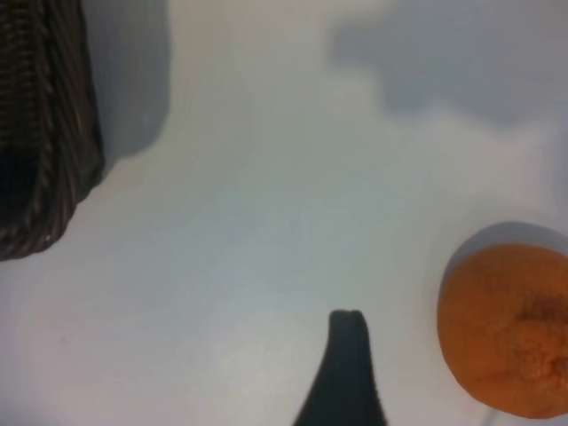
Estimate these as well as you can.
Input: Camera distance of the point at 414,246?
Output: Maybe 0.253 meters.
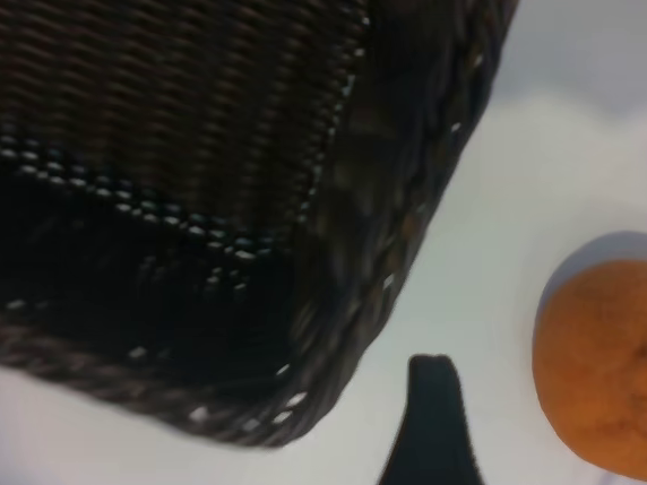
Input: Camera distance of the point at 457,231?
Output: Maybe 0.253 meters.
